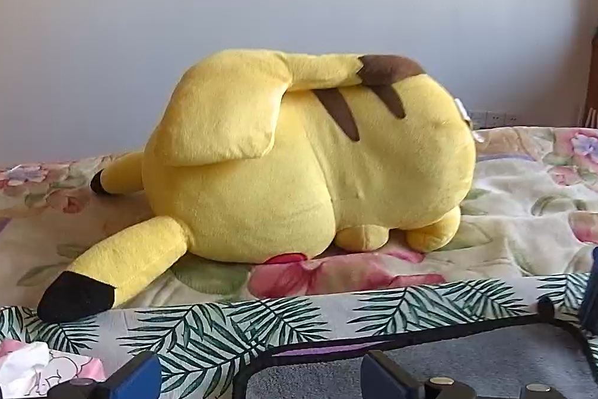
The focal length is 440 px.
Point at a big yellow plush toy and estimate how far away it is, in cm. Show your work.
Location: (271, 155)
Edge pixels: (221, 52), (262, 261)
Apparent size = √((262 − 221)² + (261 − 52)²) = 213 px
Actual size ≈ 22.4 cm
Depth = focal length × actual size / apparent size = 440 × 22.4 / 213 = 46.3 cm
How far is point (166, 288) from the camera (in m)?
0.45
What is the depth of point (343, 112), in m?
0.45
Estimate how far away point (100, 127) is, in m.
1.44
